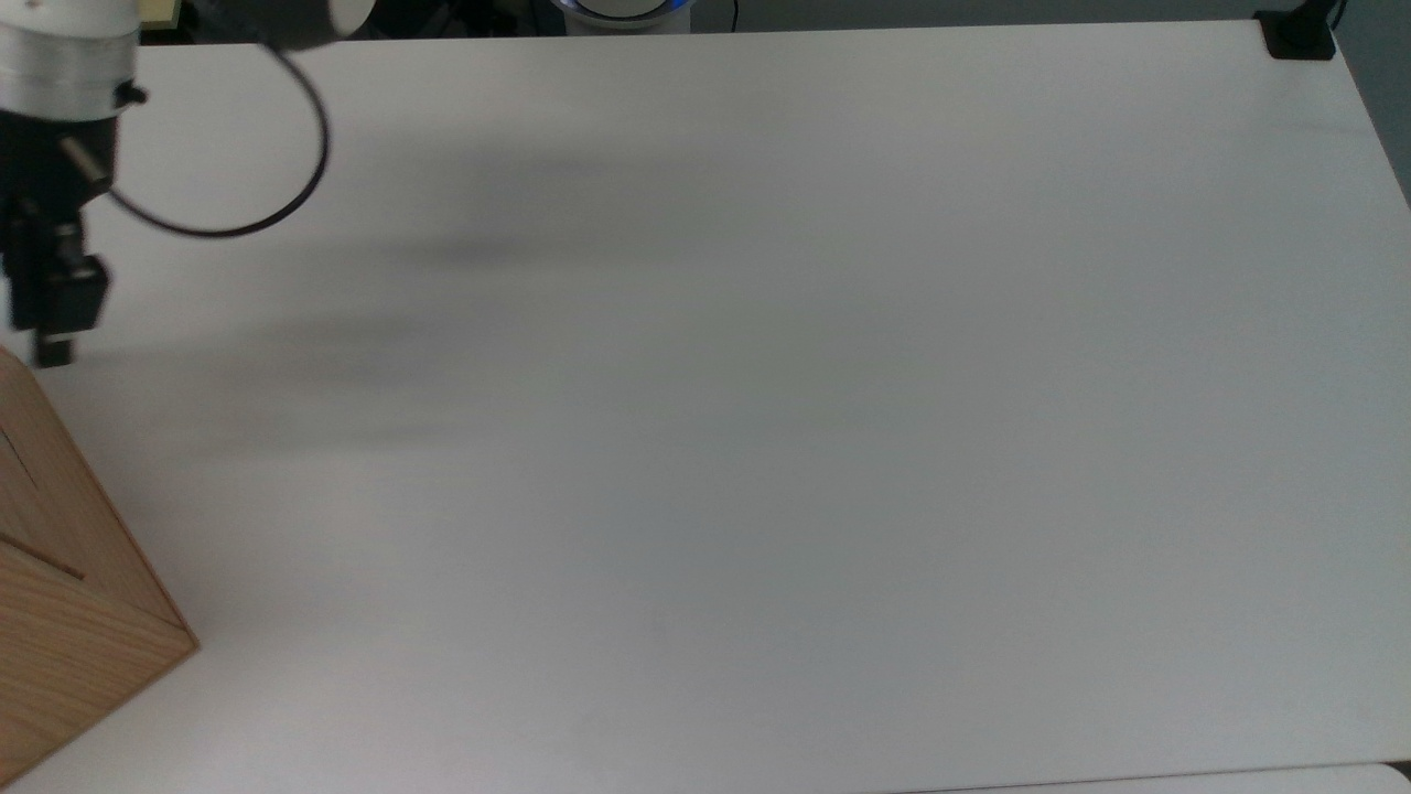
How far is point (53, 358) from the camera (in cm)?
61.2
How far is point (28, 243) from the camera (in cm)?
56.5
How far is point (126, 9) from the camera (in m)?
0.509
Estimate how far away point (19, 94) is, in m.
0.497
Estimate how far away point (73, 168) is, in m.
0.539
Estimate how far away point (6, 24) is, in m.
0.475
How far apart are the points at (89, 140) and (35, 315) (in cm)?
12.3
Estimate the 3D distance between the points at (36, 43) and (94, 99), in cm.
3.9
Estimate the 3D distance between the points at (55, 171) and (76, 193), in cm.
1.8
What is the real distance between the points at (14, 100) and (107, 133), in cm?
5.1
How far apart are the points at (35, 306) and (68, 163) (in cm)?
10.1
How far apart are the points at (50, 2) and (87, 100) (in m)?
0.053
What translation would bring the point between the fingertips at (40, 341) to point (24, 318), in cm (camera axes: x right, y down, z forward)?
-1.2, -1.5, 0.4
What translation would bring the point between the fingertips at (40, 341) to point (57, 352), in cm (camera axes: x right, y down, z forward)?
2.5, 0.8, -2.1
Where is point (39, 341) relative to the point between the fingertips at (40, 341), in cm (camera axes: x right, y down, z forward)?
1.9, 0.2, -2.8
